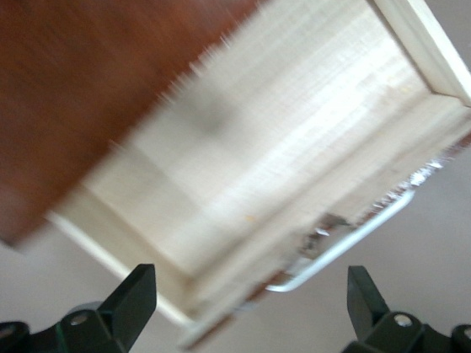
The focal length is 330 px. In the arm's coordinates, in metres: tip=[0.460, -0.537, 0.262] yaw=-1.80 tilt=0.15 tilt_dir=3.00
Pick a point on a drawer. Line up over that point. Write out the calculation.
Drawer: at (278, 147)
Where the gripper would land: (259, 181)
Gap right in the picture ≈ 0.019 m
Gap up in the picture ≈ 0.034 m
Picture right, in the arm's axes = (cos(yaw), sin(yaw)) = (cos(-1.80), sin(-1.80)) = (-0.227, -0.974)
Picture up, in the arm's axes = (-sin(yaw), cos(yaw)) = (0.974, -0.227)
Move = gap right * picture right + gap up * picture up = 0.019 * (-0.227, -0.974) + 0.034 * (0.974, -0.227) = (0.029, -0.026) m
Target = tip + move = (0.460, -0.537) + (0.029, -0.026) = (0.489, -0.563) m
Length of the move = sqrt(0.029^2 + (-0.026)^2) = 0.039 m
Lined up to begin with (within 0.02 m)? 0.039 >= 0.02, so no
